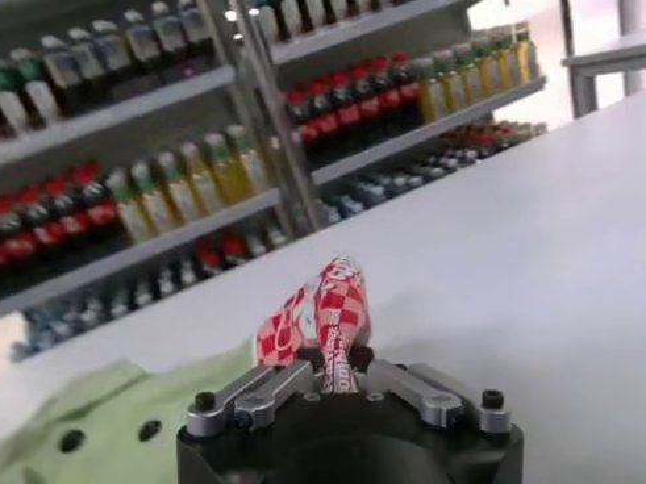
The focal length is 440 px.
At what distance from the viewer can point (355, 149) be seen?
134.6 centimetres

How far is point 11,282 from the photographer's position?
1112mm

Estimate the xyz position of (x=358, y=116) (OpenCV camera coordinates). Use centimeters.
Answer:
(10.6, -37.5, 131.0)

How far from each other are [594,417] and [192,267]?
124.0 cm

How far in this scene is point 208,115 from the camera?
1.457m

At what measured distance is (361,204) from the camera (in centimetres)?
136.2

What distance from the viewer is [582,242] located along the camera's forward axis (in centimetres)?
37.0

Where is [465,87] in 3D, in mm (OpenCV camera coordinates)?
(451, -490, 1398)

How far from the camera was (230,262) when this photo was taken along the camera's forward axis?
128.0 centimetres

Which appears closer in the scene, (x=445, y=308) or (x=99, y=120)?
(x=445, y=308)

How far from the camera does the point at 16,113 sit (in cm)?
104.4

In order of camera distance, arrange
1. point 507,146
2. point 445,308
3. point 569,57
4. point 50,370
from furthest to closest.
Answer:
point 507,146, point 569,57, point 50,370, point 445,308

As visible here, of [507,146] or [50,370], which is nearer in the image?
[50,370]

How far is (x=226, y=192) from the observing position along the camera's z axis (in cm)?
123.4

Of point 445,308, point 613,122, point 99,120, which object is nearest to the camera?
point 445,308

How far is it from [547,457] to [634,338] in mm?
101

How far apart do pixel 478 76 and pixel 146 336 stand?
4.346ft

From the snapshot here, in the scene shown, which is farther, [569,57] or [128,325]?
[569,57]

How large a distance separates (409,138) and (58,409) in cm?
120.3

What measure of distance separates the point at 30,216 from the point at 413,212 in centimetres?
101.8

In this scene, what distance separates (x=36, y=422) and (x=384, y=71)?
1243 mm

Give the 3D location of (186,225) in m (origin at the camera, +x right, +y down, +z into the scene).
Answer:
(-0.384, -0.046, 1.206)

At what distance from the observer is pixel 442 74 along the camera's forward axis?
1.377 meters
